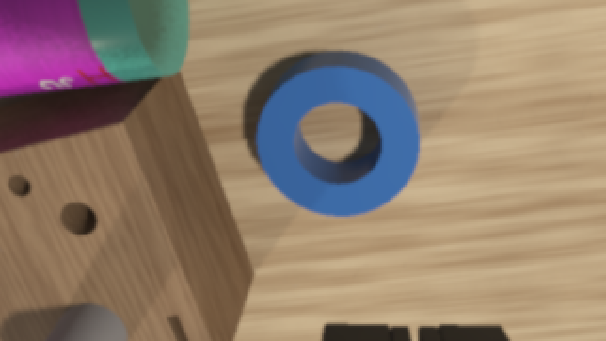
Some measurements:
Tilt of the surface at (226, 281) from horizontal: 90 deg
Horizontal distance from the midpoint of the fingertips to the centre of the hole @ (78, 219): 11.9 cm
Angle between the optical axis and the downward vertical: 27 deg
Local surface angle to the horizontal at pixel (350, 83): 0 deg
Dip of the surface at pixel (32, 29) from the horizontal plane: 5 deg
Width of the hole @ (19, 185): 0.8 cm
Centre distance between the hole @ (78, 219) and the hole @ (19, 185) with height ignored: 2.1 cm
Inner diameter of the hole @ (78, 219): 1.2 cm
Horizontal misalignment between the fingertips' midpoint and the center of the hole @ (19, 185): 13.0 cm
